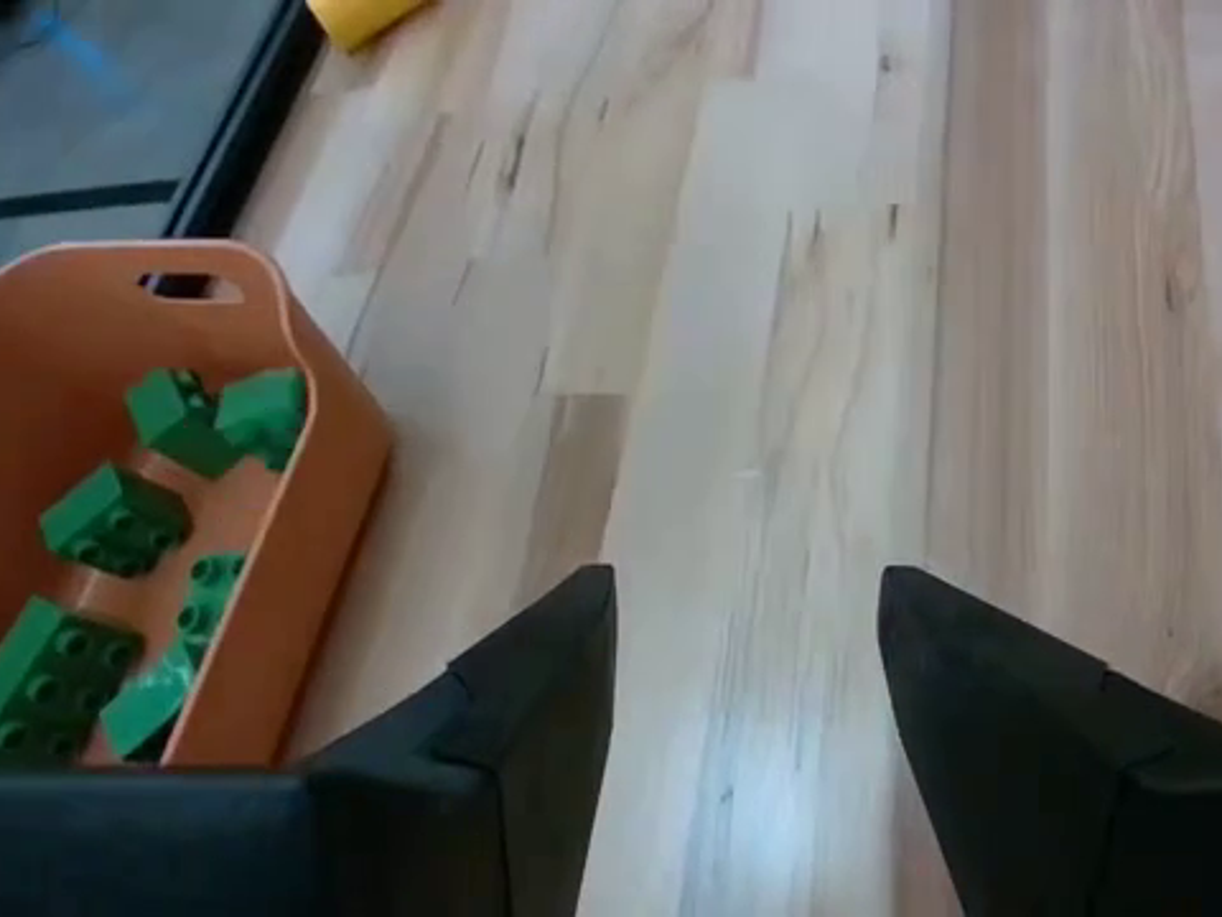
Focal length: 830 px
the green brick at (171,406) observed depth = 11.7 inches.
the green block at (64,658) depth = 10.7 inches.
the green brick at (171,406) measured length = 1.7 inches.
